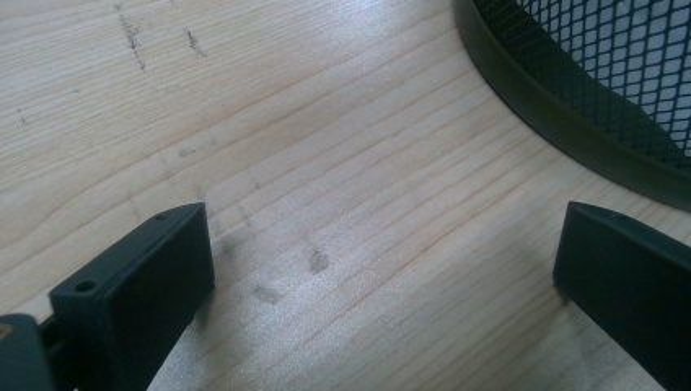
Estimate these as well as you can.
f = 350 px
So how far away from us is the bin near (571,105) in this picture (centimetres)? 16.0 centimetres
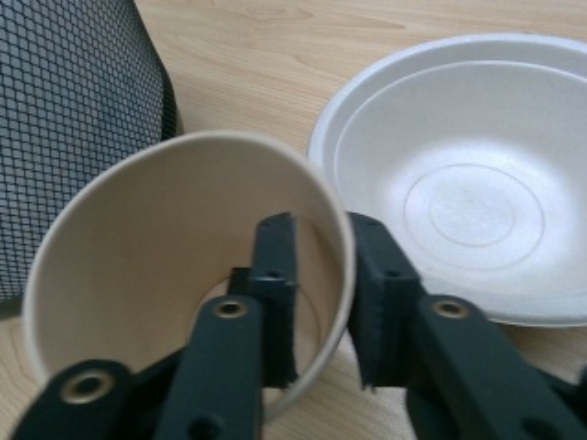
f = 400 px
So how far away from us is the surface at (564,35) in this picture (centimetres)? 24.1 centimetres
